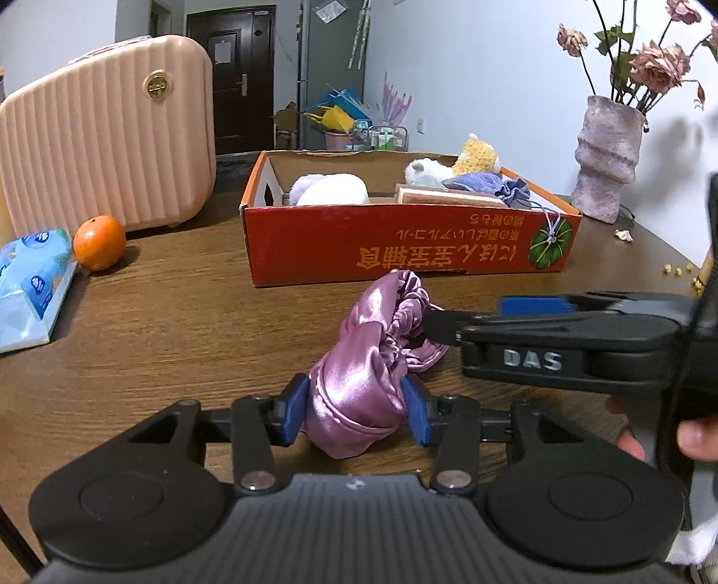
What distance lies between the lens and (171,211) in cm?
33.5

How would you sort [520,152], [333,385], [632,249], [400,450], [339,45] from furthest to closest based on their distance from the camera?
[339,45]
[520,152]
[632,249]
[400,450]
[333,385]

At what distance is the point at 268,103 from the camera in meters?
3.773

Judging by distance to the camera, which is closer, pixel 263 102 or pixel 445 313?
pixel 445 313

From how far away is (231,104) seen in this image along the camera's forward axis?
364.1 cm

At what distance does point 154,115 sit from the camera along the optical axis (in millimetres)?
265

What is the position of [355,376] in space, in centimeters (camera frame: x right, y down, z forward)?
(-0.1, 3.1, 13.2)

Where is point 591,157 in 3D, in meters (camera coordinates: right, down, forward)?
(0.431, -0.263, 0.465)

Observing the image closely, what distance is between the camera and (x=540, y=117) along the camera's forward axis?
32.88 inches

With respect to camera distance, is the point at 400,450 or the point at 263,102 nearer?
the point at 400,450

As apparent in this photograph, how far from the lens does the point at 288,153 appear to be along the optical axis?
0.408 metres

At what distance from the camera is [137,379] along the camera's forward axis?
180 mm

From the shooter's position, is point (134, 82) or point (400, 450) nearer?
point (400, 450)

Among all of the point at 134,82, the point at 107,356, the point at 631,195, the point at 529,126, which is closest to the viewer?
the point at 107,356

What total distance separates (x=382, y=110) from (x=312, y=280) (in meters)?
2.318

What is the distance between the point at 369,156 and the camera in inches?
16.97

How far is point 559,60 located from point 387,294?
3.432 ft

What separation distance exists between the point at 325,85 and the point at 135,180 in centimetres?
269.2

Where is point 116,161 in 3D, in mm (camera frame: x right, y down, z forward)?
(-265, -152, 277)

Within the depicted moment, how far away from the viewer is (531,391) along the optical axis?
0.191 metres

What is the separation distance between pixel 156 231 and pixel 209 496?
1.302 feet

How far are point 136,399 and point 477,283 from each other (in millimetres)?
284

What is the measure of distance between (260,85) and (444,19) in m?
3.272
